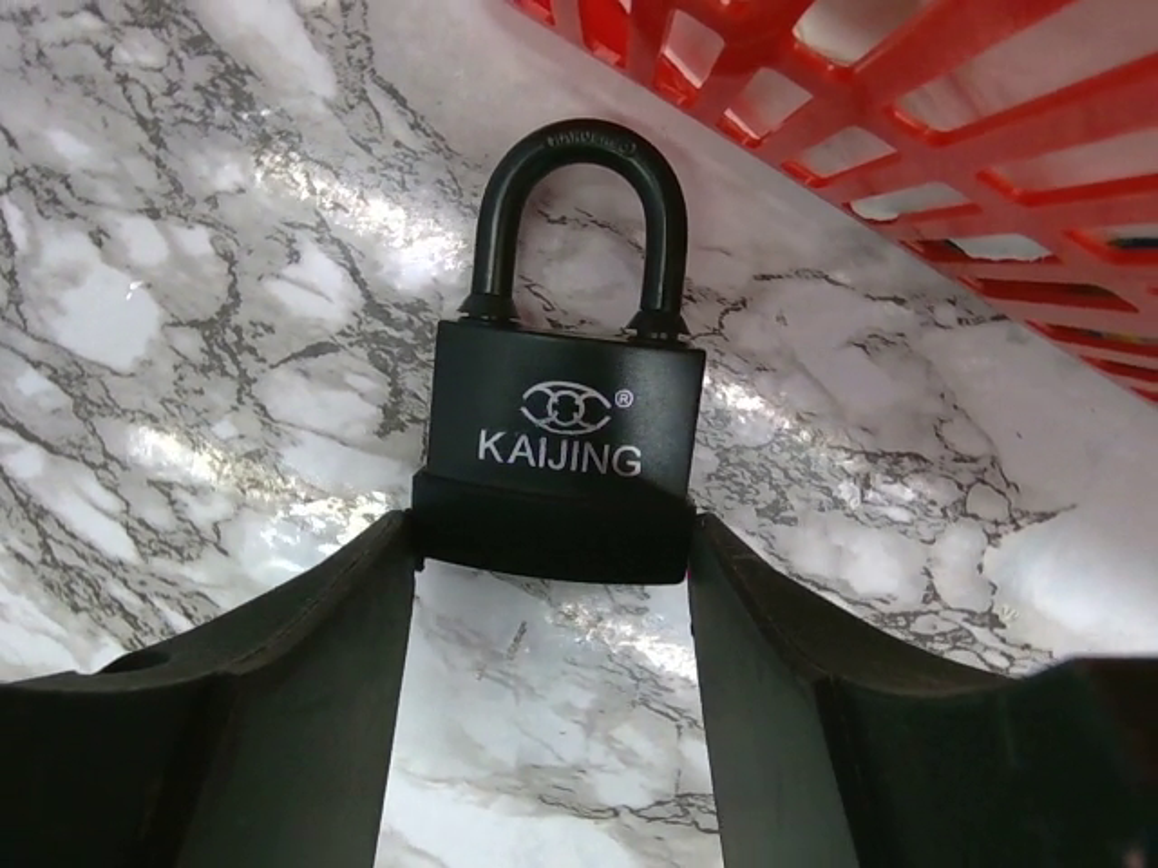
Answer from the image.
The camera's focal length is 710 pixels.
The black padlock located at (561,438) — how wide is it in reality? Measure in metres. Return JSON. Answer: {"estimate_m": 0.052}
How long is the black padlock located at (561,438) at its longest point? Measure in metres. Return JSON. Answer: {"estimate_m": 0.092}
I'm wondering how far the black padlock located at (561,438) is from the shackle located at (585,140). Measure in metres. Return JSON. Answer: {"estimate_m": 0.059}
The shackle located at (585,140) — depth? Measure in metres. Return JSON. Answer: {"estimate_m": 0.138}
How far does the black padlock located at (561,438) lie from the point of view of this shot? Measure in metres. Return JSON. Answer: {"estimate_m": 0.139}
